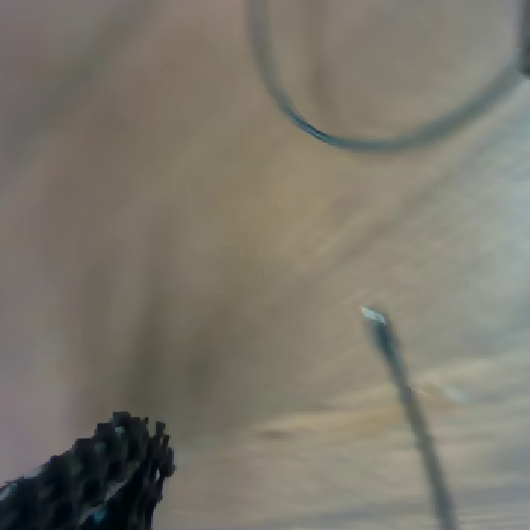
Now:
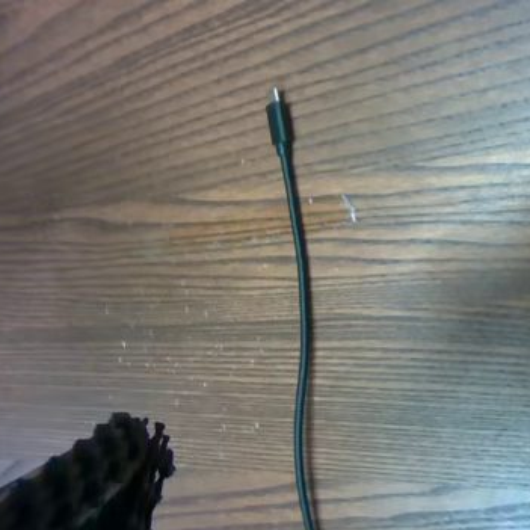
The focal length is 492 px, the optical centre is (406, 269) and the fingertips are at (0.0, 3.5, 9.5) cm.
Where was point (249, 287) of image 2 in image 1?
[387, 473]
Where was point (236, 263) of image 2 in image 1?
[374, 454]
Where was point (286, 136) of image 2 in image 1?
[384, 342]
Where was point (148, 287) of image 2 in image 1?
[311, 481]
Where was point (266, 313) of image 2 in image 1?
[403, 491]
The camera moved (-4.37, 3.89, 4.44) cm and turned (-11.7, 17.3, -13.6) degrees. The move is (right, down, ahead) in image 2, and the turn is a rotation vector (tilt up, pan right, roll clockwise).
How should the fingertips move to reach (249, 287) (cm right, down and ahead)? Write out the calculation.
Same point in image 1: (387, 473)
Lens distortion: small
With the camera's turn undone = (387, 473) rotated by (11.7, -17.3, 13.6) degrees = (201, 345)
Disparity in y = 345 - 287 = 58 px
Pixels from centre = 345 - 269 = 76 px
Depth = (focal length * move down - pixels from centre * move ahead) / disparity = (492 * 3.89 - 76 * 4.44) / 58 = (1913.88 - 337.44) / 58 = 1576.44 / 58 = 27.2 cm
Right of the camera = (x - centre x) * depth / focal length = (249 - 406) * 27.2 / 492 = -8.7 cm
Down from the camera = (y - centre y) * depth / focal length = (287 - 269) * 27.2 / 492 = 1.0 cm
Offset = (right, down, depth) - fingertips = (-8.7, 1.0, 27.2) - (0.0, 3.5, 9.5) = (-8.7, -2.5, 17.7) cm
Between the fingers? no
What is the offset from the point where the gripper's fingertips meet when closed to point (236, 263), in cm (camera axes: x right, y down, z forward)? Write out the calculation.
Same point in image 1: (374, 454)
Lens distortion: small
With the camera's turn undone = (374, 454) rotated by (11.7, -17.3, 13.6) degrees = (191, 325)
Disparity in y = 325 - 263 = 62 px
Pixels from centre = 325 - 269 = 56 px
Depth = (focal length * move down - pixels from centre * move ahead) / disparity = (492 * 3.89 - 56 * 4.44) / 62 = (1913.88 - 248.64) / 62 = 1665.24 / 62 = 26.9 cm
Right of the camera = (x - centre x) * depth / focal length = (236 - 406) * 26.9 / 492 = -9.3 cm
Down from the camera = (y - centre y) * depth / focal length = (263 - 269) * 26.9 / 492 = -0.3 cm
Offset = (right, down, depth) - fingertips = (-9.3, -0.3, 26.9) - (0.0, 3.5, 9.5) = (-9.3, -3.8, 17.4) cm
Between the fingers? no
